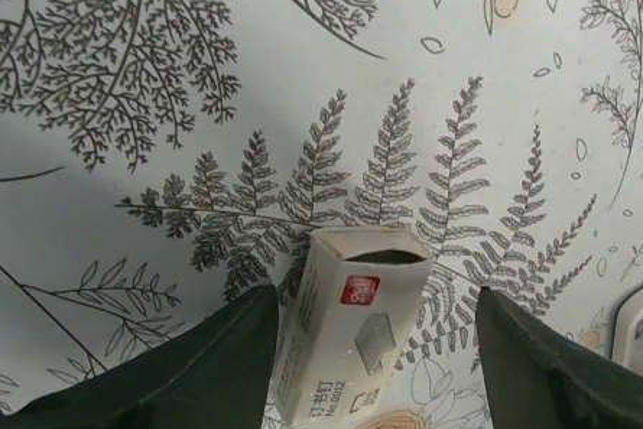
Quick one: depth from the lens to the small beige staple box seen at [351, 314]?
Around 0.142 meters.
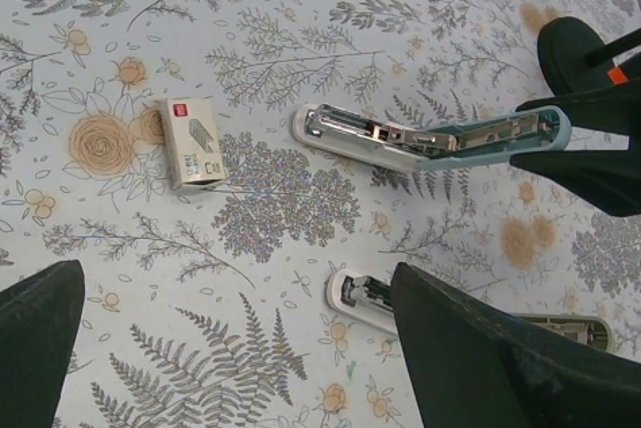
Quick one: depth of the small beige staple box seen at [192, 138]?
Around 0.328 meters.
